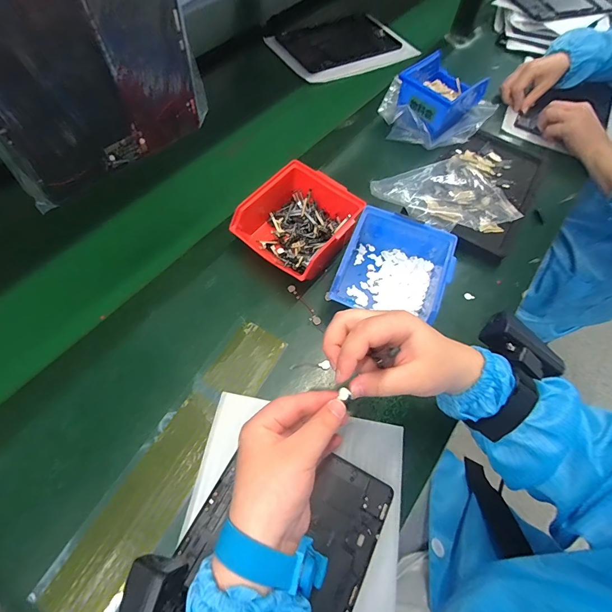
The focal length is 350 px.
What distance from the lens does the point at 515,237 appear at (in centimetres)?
49.7

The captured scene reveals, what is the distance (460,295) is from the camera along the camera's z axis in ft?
1.51

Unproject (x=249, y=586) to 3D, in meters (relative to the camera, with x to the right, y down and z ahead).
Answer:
(-0.033, 0.164, 0.201)

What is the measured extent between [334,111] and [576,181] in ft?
1.42

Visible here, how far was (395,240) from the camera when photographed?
1.525ft

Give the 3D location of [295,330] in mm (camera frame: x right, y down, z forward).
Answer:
(-13, 29, 417)

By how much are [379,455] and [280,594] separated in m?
0.18

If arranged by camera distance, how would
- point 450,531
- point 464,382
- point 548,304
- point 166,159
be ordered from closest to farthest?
1. point 464,382
2. point 450,531
3. point 166,159
4. point 548,304

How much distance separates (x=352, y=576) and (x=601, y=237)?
72.4cm

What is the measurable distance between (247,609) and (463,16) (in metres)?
1.04

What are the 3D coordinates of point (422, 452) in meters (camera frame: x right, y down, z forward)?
(0.122, 0.154, 0.362)

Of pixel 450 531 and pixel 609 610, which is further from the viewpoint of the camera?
pixel 450 531

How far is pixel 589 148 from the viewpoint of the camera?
1.816ft

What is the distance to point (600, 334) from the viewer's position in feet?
3.77

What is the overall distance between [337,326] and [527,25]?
886mm

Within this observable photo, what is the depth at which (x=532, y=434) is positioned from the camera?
0.28m

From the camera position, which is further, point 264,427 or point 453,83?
point 453,83

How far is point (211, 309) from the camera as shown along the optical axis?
1.413 feet

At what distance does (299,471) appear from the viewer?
22.2 cm

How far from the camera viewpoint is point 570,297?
2.315ft

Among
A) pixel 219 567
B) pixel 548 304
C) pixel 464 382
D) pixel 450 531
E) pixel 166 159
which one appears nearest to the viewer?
pixel 219 567

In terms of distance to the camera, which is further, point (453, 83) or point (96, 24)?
point (453, 83)

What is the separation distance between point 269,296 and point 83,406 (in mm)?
234
